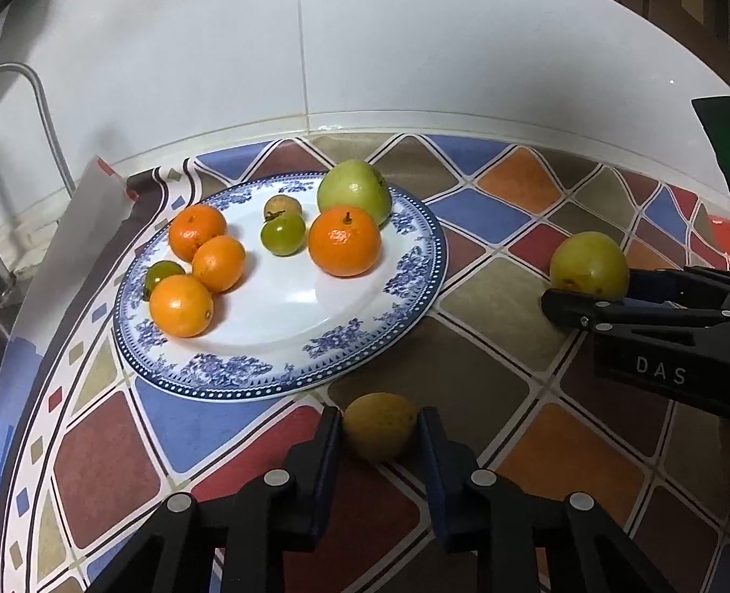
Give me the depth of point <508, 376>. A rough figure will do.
About 14cm.

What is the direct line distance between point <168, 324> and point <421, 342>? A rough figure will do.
About 13cm.

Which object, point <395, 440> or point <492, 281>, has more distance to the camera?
Point <492, 281>.

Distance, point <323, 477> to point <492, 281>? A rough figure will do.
About 15cm.

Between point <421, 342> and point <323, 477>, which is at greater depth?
Point <421, 342>.

